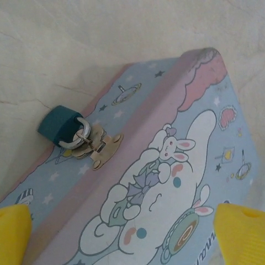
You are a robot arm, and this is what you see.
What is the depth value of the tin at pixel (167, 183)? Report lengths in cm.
Estimated at 12.2 centimeters.
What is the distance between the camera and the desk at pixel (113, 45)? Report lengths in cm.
The desk at pixel (113, 45) sits about 17.0 centimeters away.
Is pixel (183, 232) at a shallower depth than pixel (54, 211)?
Nope.
